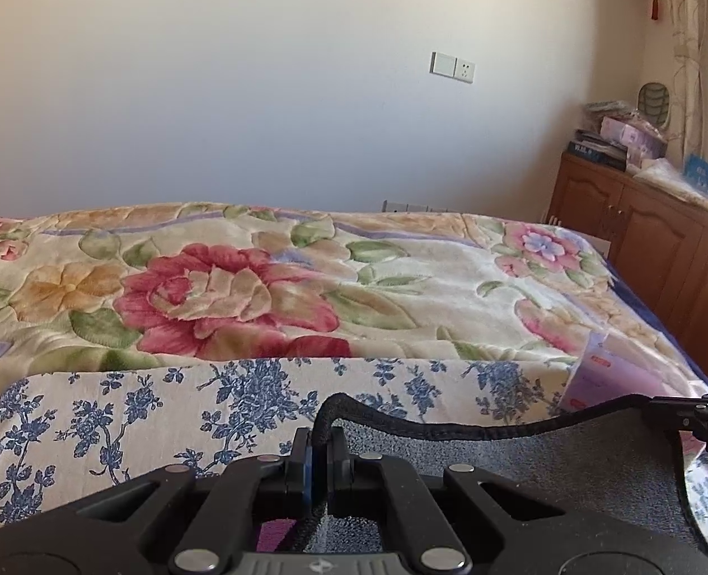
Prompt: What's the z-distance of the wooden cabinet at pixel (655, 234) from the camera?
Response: 116.2 cm

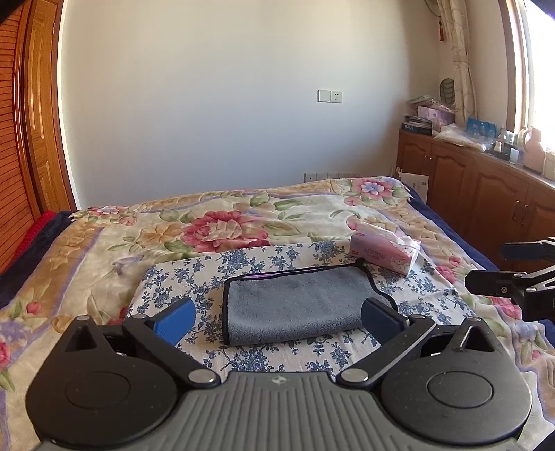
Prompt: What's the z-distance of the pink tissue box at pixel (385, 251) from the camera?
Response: 55.2 cm

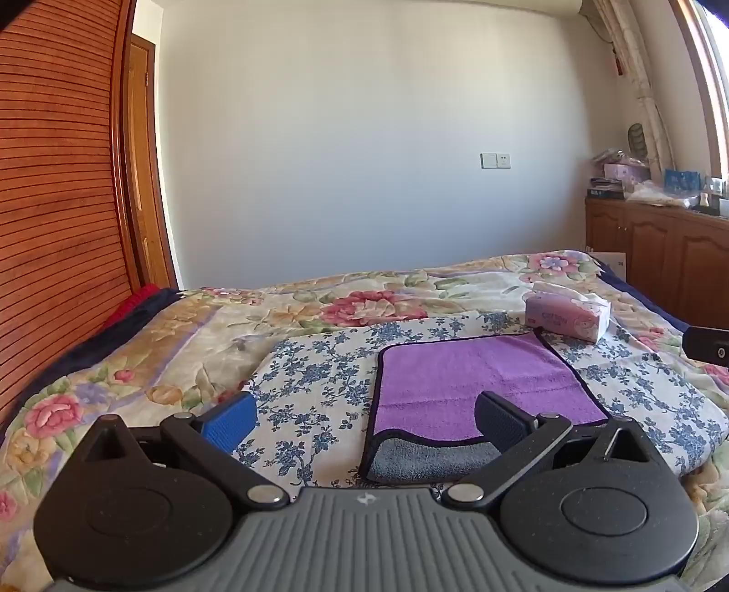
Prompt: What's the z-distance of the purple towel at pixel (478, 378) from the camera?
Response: 46.5 cm

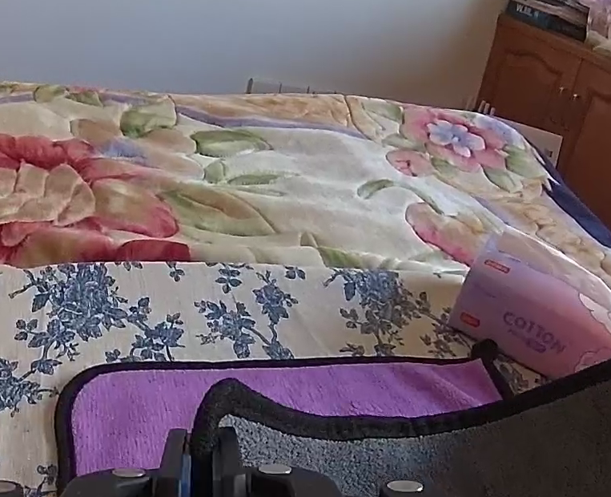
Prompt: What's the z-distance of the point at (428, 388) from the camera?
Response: 37.8 cm

